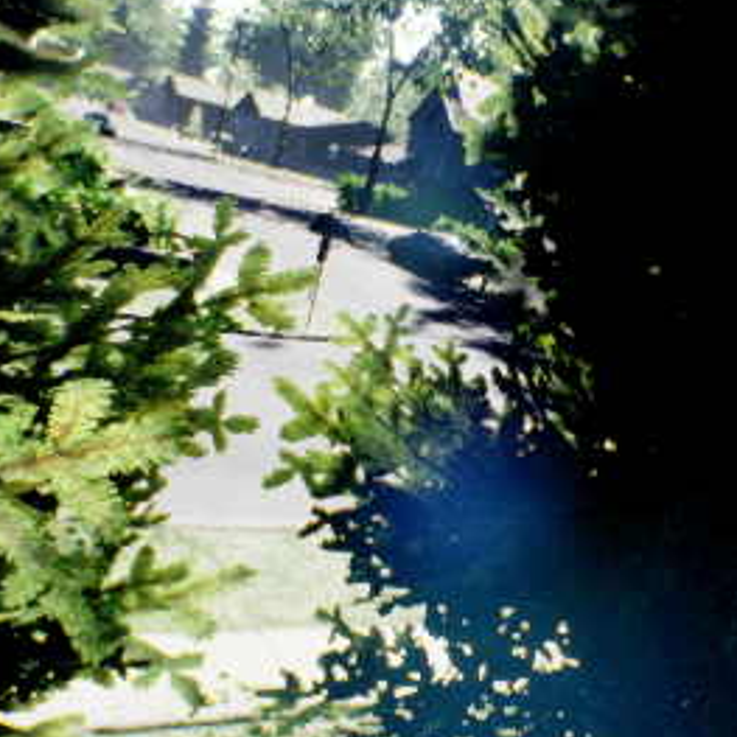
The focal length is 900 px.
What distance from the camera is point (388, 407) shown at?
597cm

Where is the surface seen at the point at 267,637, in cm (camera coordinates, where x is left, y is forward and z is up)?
(83, 789, -232)

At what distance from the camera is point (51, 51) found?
9.97 feet

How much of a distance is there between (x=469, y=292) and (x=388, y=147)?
1884 inches

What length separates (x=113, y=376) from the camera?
2960 mm

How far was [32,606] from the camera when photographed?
3.27 metres

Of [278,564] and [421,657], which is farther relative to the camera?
[278,564]

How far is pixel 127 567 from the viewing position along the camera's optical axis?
850 cm

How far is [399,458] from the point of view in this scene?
5.52 metres

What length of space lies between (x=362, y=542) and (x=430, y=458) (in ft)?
2.23

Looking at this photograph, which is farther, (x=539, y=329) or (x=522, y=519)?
(x=539, y=329)

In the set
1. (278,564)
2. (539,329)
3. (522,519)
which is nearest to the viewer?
(522,519)

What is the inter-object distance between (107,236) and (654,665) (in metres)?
3.25

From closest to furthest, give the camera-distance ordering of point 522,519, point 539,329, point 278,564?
point 522,519 → point 539,329 → point 278,564

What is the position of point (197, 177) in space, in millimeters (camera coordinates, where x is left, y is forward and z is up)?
(9810, 53351, 11178)

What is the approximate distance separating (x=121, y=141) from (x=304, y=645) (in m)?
65.6

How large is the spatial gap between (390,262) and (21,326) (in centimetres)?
3451

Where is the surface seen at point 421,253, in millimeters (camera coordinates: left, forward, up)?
(-2265, 35890, 4609)

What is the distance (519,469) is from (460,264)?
31795 mm

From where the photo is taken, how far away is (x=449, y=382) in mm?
6181

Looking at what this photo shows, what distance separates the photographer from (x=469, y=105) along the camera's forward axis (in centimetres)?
6307

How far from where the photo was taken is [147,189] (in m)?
39.8
